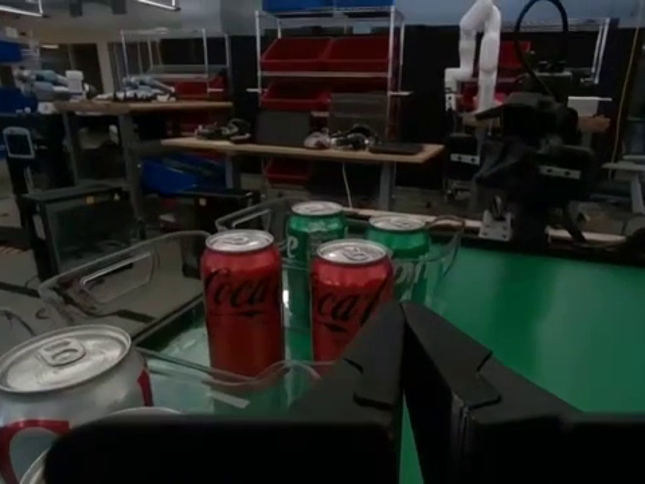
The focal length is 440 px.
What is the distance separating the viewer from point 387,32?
135.66 inches

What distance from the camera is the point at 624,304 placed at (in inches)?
20.47

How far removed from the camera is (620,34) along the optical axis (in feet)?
10.479

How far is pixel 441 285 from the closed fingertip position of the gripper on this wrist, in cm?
49.7

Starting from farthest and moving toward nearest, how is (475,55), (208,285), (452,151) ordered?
(475,55), (452,151), (208,285)

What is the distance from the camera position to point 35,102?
3.631 meters

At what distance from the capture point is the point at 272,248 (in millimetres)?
366

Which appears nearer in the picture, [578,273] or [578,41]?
[578,273]

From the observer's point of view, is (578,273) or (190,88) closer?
(578,273)

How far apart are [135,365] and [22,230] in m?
3.700

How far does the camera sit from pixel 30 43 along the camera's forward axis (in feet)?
13.605

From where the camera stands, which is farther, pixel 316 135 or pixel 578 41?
pixel 578 41

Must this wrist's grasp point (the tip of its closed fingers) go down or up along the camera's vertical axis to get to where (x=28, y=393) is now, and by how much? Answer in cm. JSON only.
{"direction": "down", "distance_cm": 4.5}

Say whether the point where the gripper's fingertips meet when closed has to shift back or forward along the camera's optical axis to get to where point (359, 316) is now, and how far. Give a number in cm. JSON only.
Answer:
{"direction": "forward", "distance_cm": 20.7}

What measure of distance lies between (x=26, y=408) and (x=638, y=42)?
4.202m

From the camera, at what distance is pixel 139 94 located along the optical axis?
3.658 metres

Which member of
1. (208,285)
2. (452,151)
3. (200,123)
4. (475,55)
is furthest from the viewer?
(200,123)

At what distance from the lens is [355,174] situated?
298.0 centimetres

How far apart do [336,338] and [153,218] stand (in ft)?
11.887

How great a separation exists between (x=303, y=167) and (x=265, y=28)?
4.490 feet

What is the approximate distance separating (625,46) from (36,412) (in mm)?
4180

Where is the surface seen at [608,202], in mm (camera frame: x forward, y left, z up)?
(3024, -2098, 292)

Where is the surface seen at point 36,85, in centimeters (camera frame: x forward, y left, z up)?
(351.7, 219.2, 120.7)

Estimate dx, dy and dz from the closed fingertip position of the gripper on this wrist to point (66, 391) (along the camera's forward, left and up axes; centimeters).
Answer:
(9.1, 13.1, -4.6)

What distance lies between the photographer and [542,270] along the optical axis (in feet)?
2.064

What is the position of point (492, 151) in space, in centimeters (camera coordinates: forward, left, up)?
(54.6, -22.0, 11.7)

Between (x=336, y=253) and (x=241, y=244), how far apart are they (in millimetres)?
80
